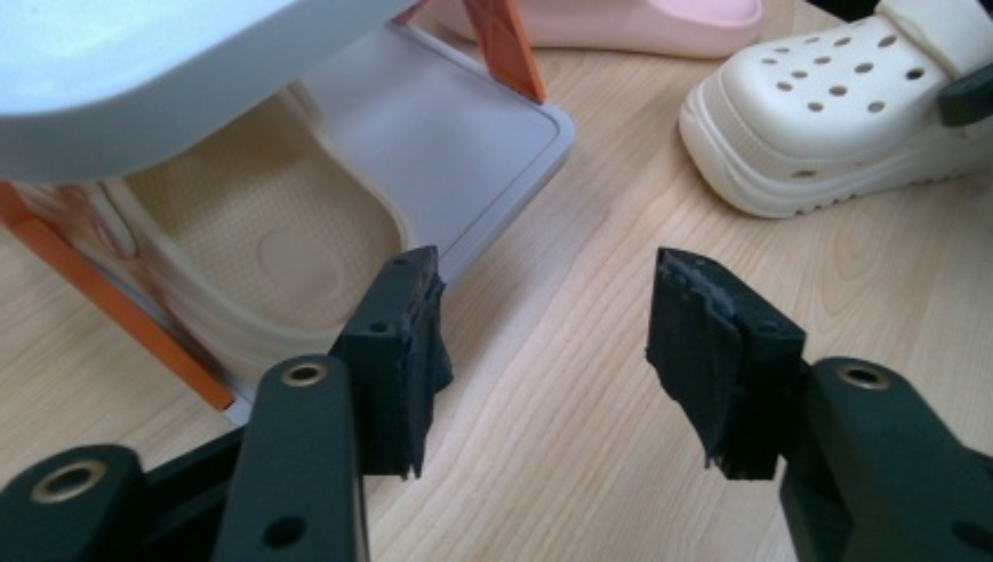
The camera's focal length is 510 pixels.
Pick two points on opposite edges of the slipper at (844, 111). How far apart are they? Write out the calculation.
Actual size ≈ 10.0 cm
Opposite edges: (825, 32), (864, 193)
Size in pixels = sqrt((864 - 825)^2 + (193 - 32)^2) = 166 px
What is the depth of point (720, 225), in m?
0.30
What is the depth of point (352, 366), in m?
0.07
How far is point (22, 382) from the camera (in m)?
0.20
